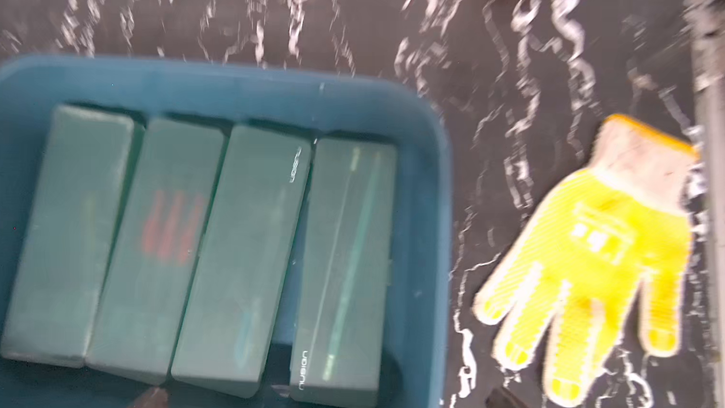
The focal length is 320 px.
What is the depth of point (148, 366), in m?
0.24
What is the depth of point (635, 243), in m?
0.28
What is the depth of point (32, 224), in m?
0.26
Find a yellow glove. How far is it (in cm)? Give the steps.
Pixel: (601, 244)
Endpoints: (544, 368), (695, 154)
Span in pixels = √((695 - 544)² + (368 - 154)²) = 262 px
Physical span ≈ 22.3 cm
Depth = focal length × physical span / span in pixels = 320 × 22.3 / 262 = 27.2 cm
